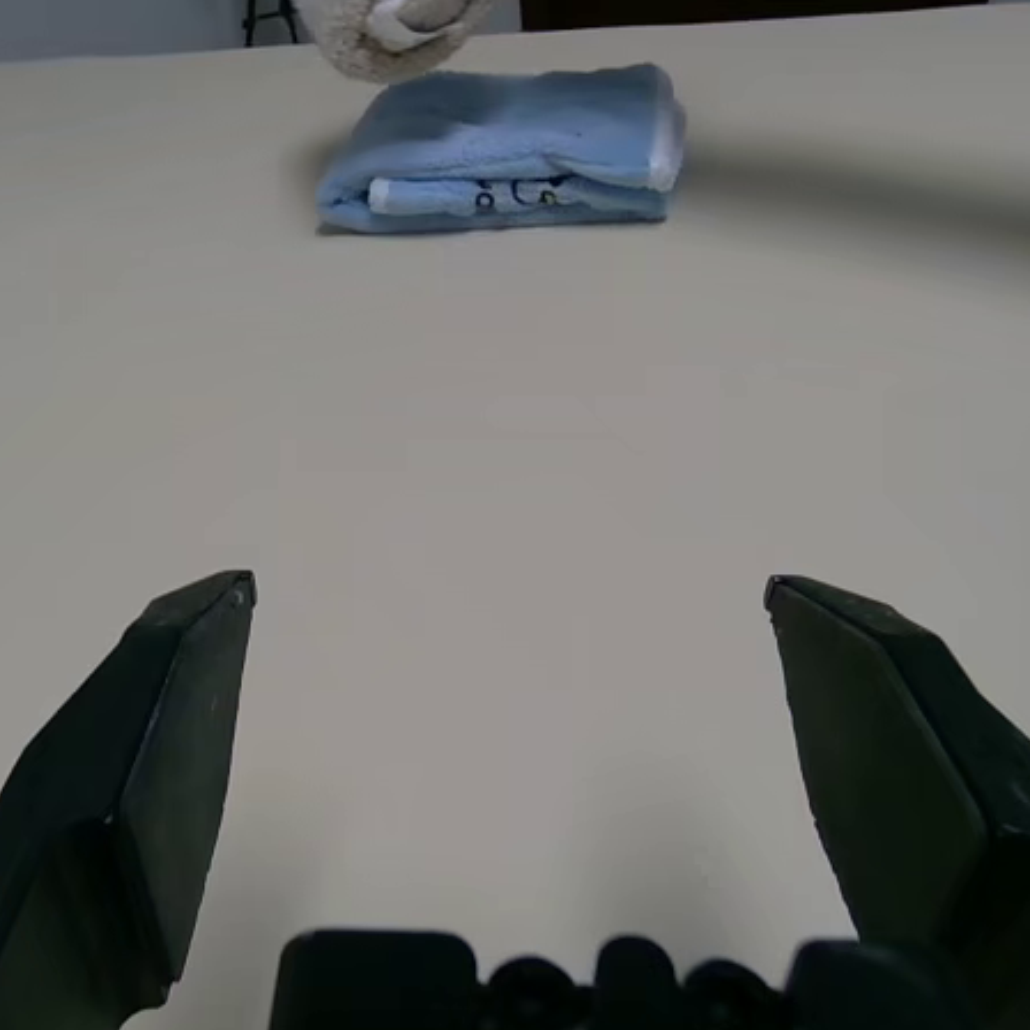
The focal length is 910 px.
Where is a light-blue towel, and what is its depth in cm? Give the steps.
Location: (454, 150)
Opposite edges: (336, 157), (681, 141)
Apparent span = sqrt((681 - 336)^2 + (157 - 141)^2) = 345 px
Real span ≈ 17.4 cm
Distance from the camera = focal length * real span / apparent span = 910 * 17.4 / 345 = 45.9 cm
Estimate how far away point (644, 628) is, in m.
0.235
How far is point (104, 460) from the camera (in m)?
0.340
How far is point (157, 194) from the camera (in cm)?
58.2
